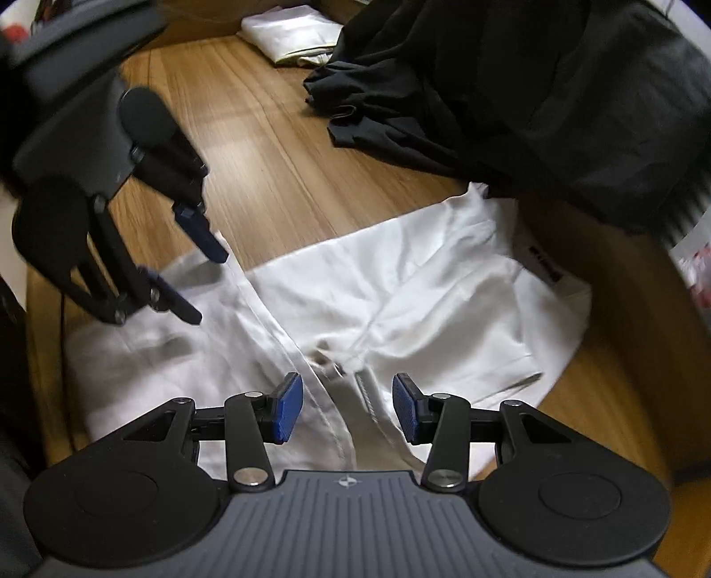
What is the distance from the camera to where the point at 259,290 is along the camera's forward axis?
0.908 feet

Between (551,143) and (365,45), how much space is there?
379 millimetres

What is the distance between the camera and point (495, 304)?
294 mm

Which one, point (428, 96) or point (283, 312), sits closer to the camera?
point (283, 312)

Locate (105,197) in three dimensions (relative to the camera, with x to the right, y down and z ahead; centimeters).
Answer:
(-13.5, -5.7, 13.7)

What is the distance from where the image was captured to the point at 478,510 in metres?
0.046

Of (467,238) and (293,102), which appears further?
(293,102)

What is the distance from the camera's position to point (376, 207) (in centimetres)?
35.8

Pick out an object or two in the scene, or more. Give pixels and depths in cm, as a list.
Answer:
- folded white garment (289, 40): 49.6 cm

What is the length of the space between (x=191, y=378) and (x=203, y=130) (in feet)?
1.093

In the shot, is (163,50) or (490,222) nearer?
(490,222)

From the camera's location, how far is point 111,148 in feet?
0.417

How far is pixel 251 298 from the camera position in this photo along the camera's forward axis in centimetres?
26.2

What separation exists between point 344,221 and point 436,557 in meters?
0.326

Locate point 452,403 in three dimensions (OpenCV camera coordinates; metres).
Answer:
(0.030, 0.030, 0.091)

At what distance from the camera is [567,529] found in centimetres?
3.6

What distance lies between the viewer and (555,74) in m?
0.230

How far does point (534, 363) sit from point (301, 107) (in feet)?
1.519
